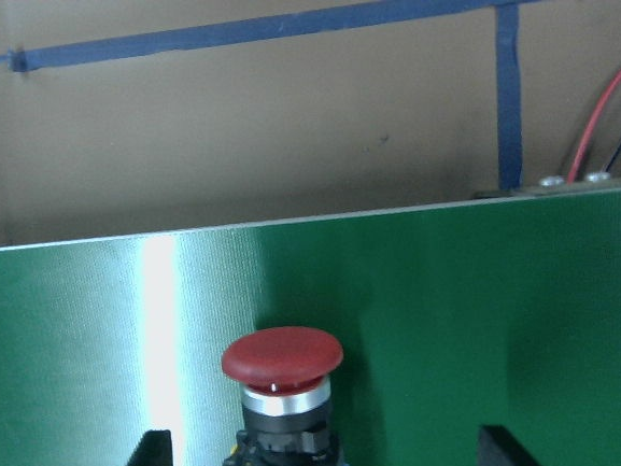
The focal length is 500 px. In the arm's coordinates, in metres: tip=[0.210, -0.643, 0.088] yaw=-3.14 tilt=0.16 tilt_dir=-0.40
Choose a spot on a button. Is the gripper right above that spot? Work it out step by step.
Button: at (284, 398)
Spot straight below the gripper: (322, 436)
Error right in the image ≈ -0.012 m
Error up in the image ≈ 0.013 m
Image right, in the arm's axes = (cos(yaw), sin(yaw)) = (cos(-3.14), sin(-3.14)) = (-1.000, -0.002)
Image up, in the arm's axes = (-sin(yaw), cos(yaw)) = (0.002, -1.000)
Move = error right × image right + error up × image up = -0.012 × (-1.000, -0.002) + 0.013 × (0.002, -1.000) = (0.012, -0.013) m
Goal = tip + move = (0.210, -0.643) + (0.012, -0.013) = (0.222, -0.656) m
Distance to move = √(0.012² + (-0.013)²) = 0.018 m
Lined up (within 0.02 m)? 0.018 < 0.02, so yes
